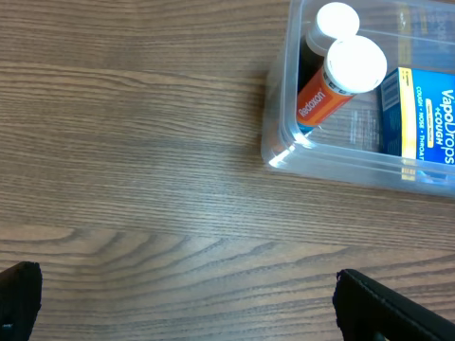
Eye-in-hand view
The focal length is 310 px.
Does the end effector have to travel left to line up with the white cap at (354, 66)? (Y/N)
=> N
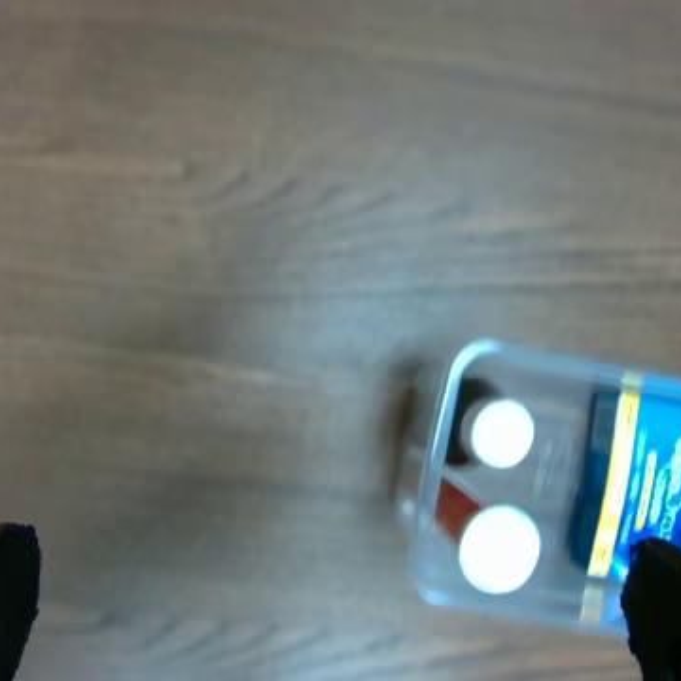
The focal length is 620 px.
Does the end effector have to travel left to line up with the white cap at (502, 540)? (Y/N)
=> N
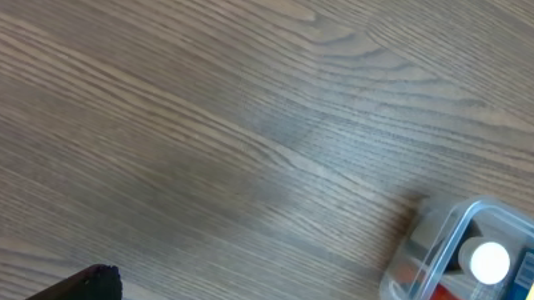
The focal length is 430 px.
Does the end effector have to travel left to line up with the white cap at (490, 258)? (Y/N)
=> N
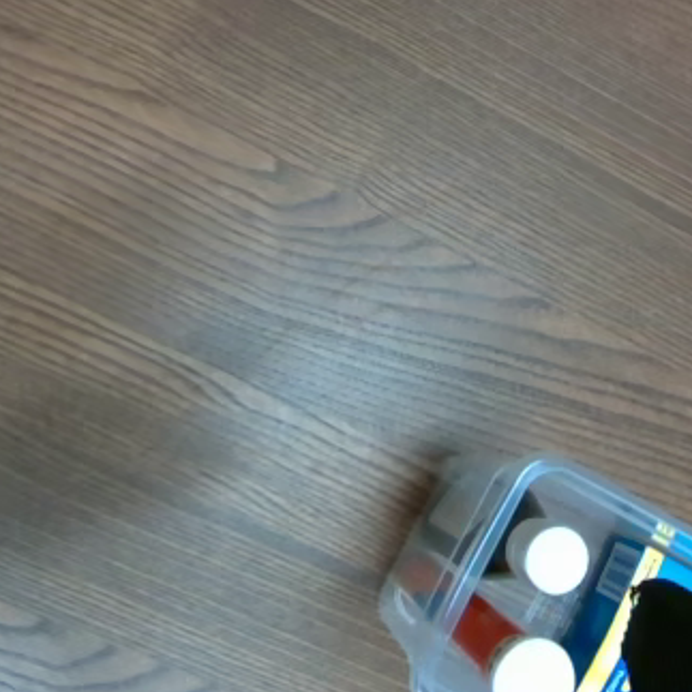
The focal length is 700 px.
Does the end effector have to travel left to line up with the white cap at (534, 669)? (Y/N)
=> N
